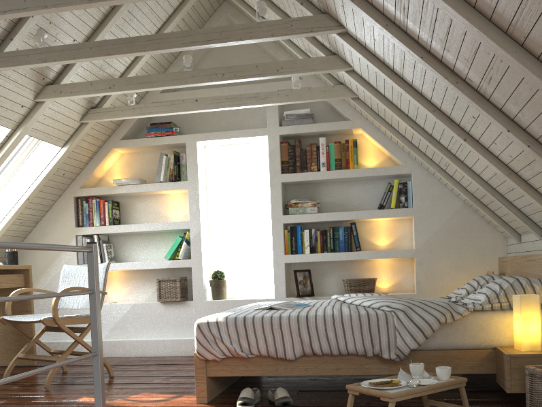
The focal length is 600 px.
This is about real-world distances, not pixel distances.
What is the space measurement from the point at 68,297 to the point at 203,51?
237 centimetres

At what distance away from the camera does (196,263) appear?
16.4 feet

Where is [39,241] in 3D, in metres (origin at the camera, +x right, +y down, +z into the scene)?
(-2.03, 0.34, 5.28)

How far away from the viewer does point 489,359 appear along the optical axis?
2.79 meters

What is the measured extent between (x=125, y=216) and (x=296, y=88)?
1979mm

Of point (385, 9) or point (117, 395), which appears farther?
point (117, 395)

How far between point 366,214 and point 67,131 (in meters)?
2.39

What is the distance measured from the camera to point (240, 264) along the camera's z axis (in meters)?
5.29

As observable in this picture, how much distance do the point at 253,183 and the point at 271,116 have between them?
2.11 feet

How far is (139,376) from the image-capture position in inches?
155

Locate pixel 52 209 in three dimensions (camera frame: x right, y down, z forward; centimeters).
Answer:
(-191, 6, 529)

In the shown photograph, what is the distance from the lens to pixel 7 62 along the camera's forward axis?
138 inches

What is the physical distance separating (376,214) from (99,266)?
2137mm

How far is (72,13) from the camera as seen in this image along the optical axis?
12.7 ft

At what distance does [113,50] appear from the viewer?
11.1 ft

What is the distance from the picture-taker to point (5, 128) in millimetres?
4171

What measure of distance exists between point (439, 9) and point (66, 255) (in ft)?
13.3

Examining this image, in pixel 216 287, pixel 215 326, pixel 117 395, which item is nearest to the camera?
pixel 215 326

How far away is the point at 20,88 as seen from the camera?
3.96m

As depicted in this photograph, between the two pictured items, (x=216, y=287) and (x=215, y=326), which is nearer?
(x=215, y=326)

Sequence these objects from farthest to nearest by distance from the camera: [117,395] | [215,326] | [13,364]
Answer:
[13,364] > [117,395] > [215,326]

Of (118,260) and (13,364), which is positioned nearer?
(13,364)

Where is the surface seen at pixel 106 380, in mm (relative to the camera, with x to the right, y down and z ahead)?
(-1091, 1161, 3851)
